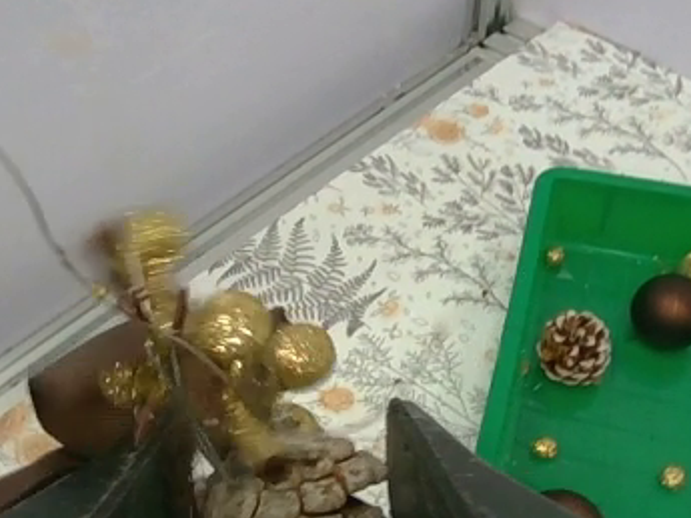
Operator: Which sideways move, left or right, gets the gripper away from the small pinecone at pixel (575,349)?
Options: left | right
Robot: left
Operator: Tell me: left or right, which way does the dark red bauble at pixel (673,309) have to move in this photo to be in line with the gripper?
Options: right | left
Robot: left
